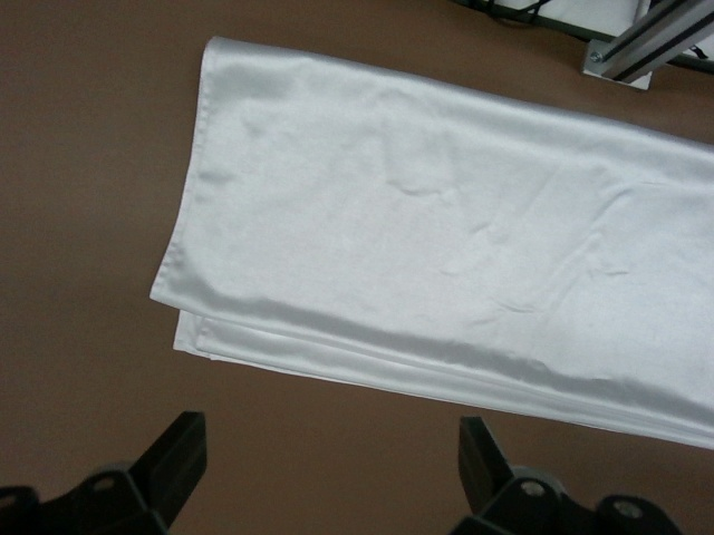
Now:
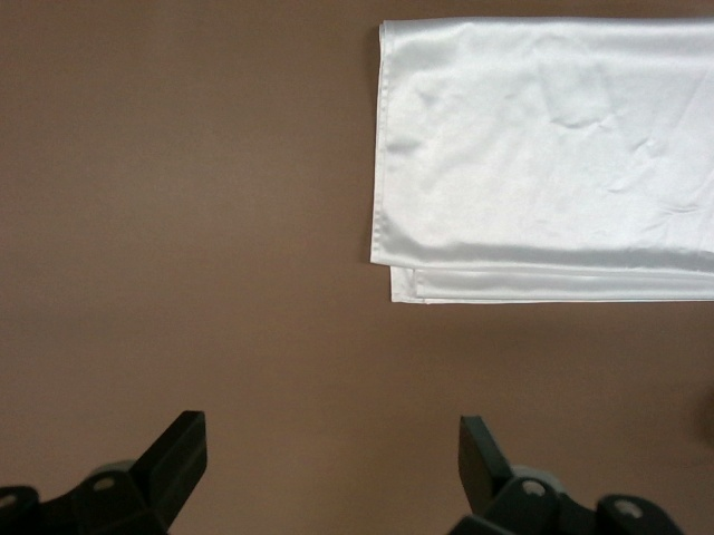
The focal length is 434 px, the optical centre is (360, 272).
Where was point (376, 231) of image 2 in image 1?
[165, 264]
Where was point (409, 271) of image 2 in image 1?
[198, 318]
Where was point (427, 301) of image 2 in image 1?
[212, 356]
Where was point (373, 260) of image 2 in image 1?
[152, 296]
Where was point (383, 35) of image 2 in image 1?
[207, 50]
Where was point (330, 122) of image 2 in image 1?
[142, 133]
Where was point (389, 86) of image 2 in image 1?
[211, 107]
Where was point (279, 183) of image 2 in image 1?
[70, 188]
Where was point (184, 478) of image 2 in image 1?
on the gripper
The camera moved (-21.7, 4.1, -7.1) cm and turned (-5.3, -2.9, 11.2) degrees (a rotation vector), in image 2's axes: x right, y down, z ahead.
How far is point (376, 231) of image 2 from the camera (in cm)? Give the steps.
Same point in image 1: (165, 264)
Lens distortion: small
Without the rotation = (165, 264) rotated by (5.3, 2.9, -11.2) degrees = (189, 260)
Shift in x = 189 - 376 = -187 px
Pixels from centre = 189 - 360 = -171 px
Depth = (focal length * move right - pixels from centre * move ahead) / shift = (434 * (-21.7) - (-171) * (-7.1)) / (-187) = (-9417.8 - 1214.1) / (-187) = -10631.9 / (-187) = 56.9 cm
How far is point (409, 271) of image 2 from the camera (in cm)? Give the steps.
Same point in image 1: (198, 318)
Lens distortion: small
Without the rotation = (198, 318) rotated by (5.3, 2.9, -11.2) degrees = (232, 305)
Shift in x = 232 - 409 = -177 px
Pixels from centre = 232 - 360 = -128 px
Depth = (focal length * move right - pixels from centre * move ahead) / shift = (434 * (-21.7) - (-128) * (-7.1)) / (-177) = (-9417.8 - 908.8) / (-177) = -10326.6 / (-177) = 58.3 cm
